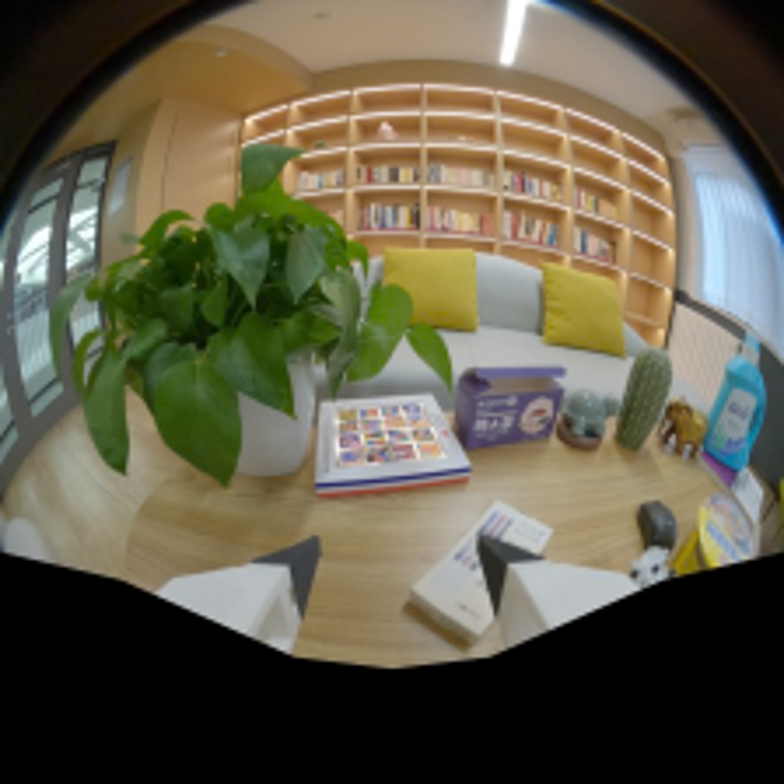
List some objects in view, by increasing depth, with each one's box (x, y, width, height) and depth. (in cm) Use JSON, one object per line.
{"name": "white box", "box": [410, 500, 143, 144], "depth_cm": 21.7}
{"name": "green potted plant", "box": [49, 144, 403, 342], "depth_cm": 22.0}
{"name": "green cactus", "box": [616, 346, 56, 106], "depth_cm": 35.4}
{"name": "purple box", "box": [455, 368, 112, 80], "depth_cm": 39.8}
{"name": "white box", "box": [315, 396, 157, 101], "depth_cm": 40.4}
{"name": "yellow pillow", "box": [542, 262, 84, 95], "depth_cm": 102.8}
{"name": "yellow pillow", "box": [385, 248, 95, 84], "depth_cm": 111.3}
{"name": "gray sofa", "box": [340, 252, 364, 158], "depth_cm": 115.0}

